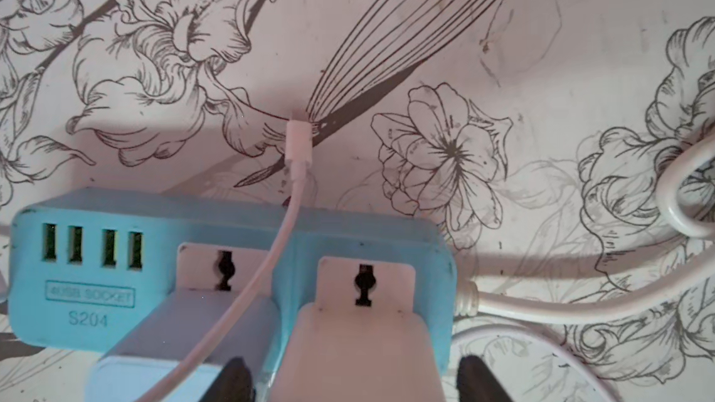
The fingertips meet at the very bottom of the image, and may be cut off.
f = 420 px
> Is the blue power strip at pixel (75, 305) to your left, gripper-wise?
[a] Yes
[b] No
a
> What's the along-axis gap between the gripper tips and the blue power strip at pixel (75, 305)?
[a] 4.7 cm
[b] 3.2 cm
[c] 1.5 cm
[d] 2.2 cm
a
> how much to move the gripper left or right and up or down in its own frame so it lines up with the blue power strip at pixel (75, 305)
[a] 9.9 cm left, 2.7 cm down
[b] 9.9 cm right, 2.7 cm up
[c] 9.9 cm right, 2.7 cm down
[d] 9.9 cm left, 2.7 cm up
a
